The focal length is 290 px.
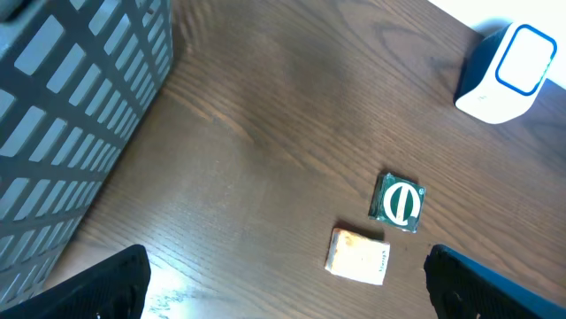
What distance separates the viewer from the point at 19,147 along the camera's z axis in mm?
150

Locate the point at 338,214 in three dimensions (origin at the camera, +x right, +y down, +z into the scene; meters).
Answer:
(0.070, 0.073, 0.384)

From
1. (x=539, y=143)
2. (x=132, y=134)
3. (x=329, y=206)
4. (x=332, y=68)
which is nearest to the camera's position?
(x=132, y=134)

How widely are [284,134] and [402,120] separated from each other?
184mm

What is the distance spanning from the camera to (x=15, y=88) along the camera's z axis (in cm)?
12.8

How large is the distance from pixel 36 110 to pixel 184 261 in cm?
23.4

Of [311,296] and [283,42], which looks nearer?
[311,296]

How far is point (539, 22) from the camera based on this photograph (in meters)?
0.430

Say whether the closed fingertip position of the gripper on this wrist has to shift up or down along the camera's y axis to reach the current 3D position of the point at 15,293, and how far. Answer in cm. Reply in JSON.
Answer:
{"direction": "down", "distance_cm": 7.6}

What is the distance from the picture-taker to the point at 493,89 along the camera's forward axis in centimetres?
40.1

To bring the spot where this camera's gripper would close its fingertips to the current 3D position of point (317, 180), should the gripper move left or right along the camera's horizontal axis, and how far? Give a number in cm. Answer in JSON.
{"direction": "right", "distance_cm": 4.4}

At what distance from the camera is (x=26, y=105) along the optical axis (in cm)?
13.9

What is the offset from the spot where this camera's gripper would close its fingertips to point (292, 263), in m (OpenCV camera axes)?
(0.009, 0.096, 0.266)

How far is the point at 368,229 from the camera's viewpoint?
0.391 meters

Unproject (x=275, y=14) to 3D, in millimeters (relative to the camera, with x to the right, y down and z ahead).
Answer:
(-14, -205, 404)

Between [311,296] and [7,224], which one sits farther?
[311,296]

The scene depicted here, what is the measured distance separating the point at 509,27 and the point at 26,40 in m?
0.514

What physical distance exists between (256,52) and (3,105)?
11.86 inches

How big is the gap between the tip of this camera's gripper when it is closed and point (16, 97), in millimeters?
143

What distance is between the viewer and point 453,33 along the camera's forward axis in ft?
1.552

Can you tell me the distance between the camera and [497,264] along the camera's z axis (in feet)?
1.414

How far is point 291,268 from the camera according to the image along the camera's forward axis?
36.0 cm

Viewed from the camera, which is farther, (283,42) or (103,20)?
(283,42)

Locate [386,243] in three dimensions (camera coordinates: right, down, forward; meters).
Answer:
(0.129, 0.105, 0.364)

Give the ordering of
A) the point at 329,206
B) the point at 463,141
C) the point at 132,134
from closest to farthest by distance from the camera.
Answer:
the point at 132,134 < the point at 329,206 < the point at 463,141

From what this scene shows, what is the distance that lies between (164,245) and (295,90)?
256mm

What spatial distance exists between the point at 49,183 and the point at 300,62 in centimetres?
31.5
